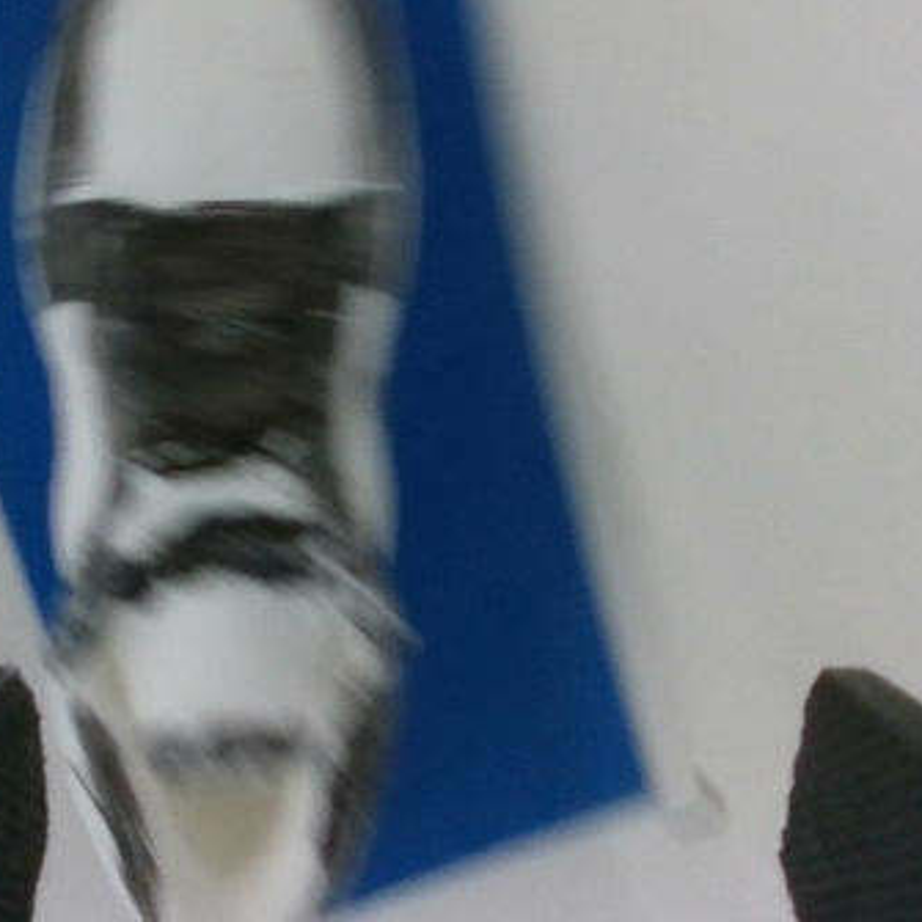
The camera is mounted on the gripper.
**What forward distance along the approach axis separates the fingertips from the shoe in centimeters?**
Projected onto the approach axis, the distance from the fingertips to the shoe comes to 7.7 centimeters.

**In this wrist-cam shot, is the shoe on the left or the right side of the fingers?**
The shoe lies to the gripper's left.

